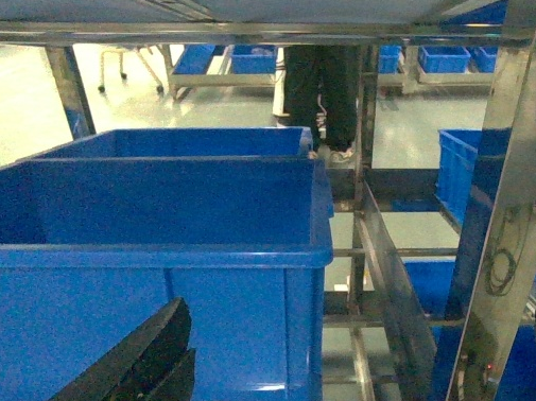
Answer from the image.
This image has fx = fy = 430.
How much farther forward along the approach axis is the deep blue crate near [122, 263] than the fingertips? 19.4 cm along the approach axis.
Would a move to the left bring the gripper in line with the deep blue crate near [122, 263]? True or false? true
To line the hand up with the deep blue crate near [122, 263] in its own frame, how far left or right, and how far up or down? Shift 17.1 cm to the left and 14.0 cm down.
